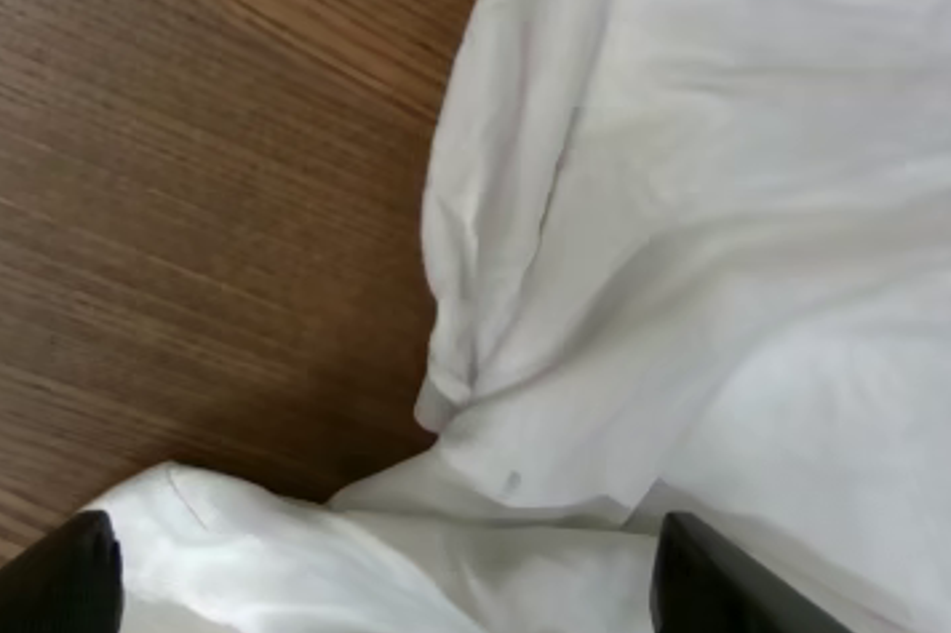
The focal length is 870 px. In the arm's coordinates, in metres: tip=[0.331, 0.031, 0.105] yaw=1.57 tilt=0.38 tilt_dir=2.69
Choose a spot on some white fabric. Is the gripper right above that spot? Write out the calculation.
White fabric: pixel (834, 215)
Where the gripper would land: (307, 328)
Offset right in the image ≈ 0.140 m
Offset up in the image ≈ 0.028 m
Image right, in the arm's axes = (cos(yaw), sin(yaw)) = (cos(1.57), sin(1.57)) = (0.001, 1.000)
Image up, in the arm's axes = (-sin(yaw), cos(yaw)) = (-1.000, 0.001)
Move = offset right · image right + offset up · image up = 0.140 · (0.001, 1.000) + 0.028 · (-1.000, 0.001) = (-0.028, 0.140) m
Goal = tip + move = (0.331, 0.031) + (-0.028, 0.140) = (0.303, 0.171) m
Distance to move = √((-0.028)² + 0.140²) = 0.143 m
Lined up (within 0.02 m)? 0.143 ≥ 0.02, so no
